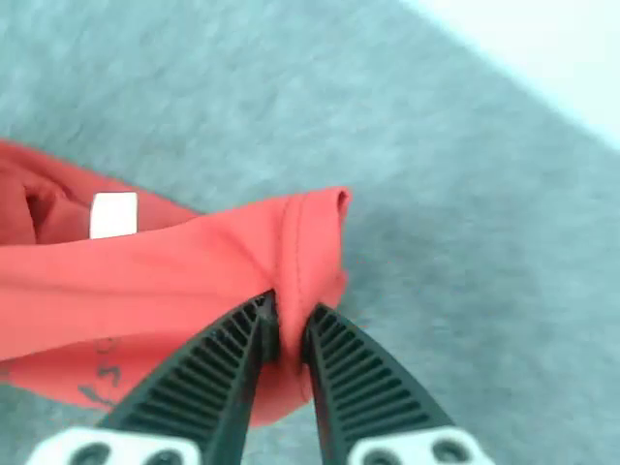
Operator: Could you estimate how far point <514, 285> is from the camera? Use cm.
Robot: 29.3 cm
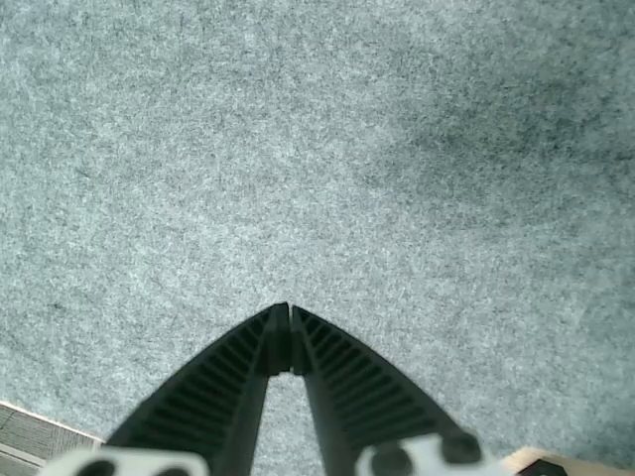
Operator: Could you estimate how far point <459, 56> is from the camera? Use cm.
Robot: 20.4 cm
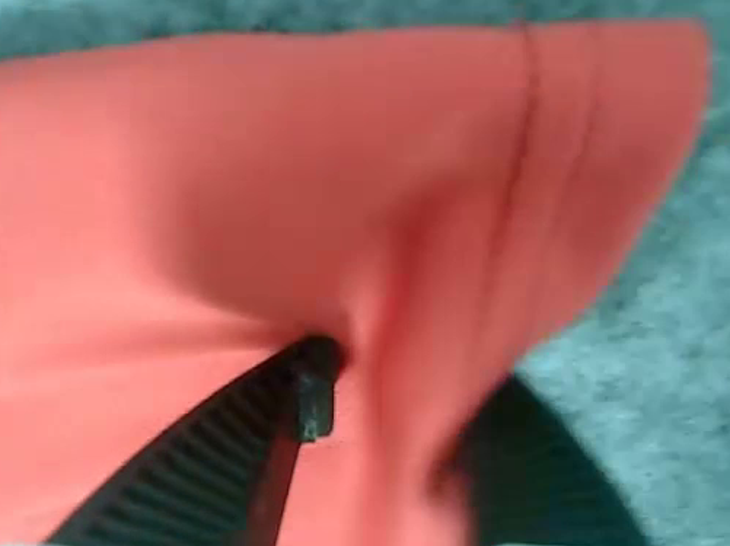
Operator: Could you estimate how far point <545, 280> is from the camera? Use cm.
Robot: 10.1 cm
